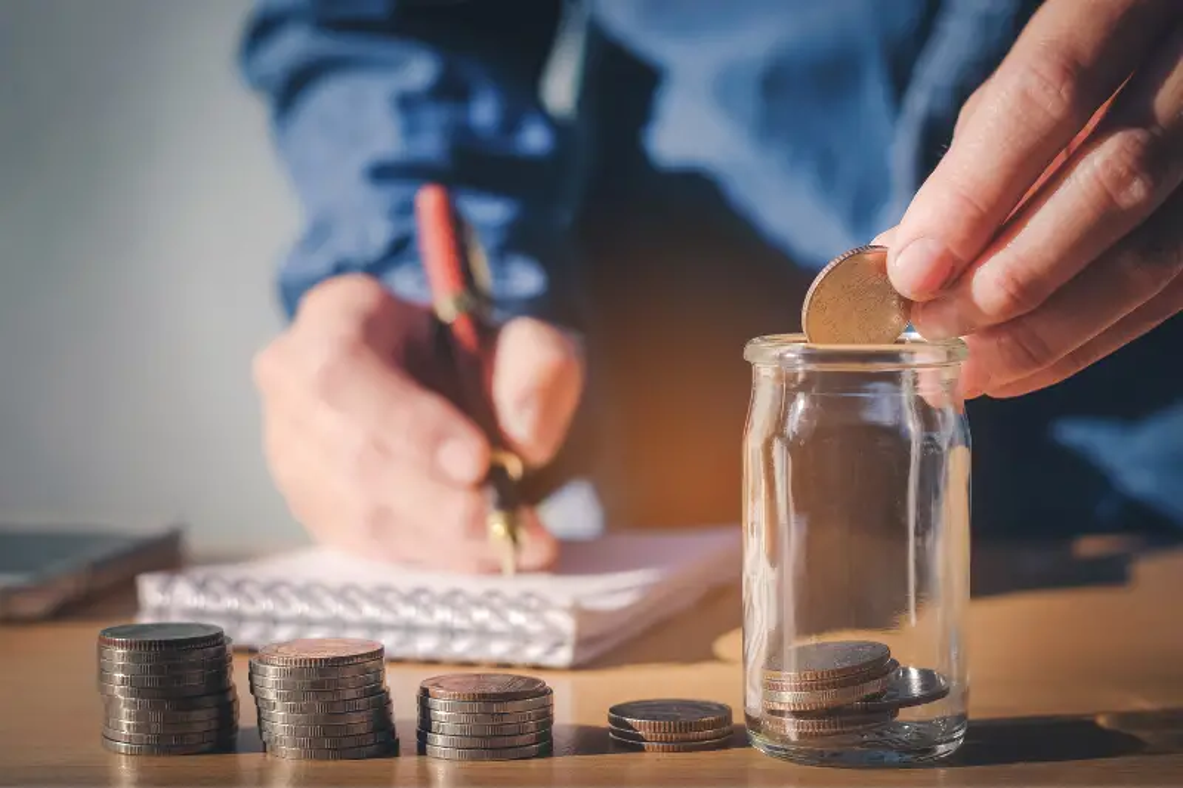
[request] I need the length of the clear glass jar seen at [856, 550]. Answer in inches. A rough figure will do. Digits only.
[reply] 3
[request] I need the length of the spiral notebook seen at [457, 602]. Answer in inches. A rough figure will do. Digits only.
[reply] 6
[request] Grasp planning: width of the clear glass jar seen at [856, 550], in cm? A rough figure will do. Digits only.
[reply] 5
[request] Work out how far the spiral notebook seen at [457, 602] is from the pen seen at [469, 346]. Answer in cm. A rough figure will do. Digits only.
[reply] 13
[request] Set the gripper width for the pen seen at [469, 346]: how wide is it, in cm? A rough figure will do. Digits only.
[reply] 1
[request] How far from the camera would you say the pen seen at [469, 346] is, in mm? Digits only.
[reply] 657
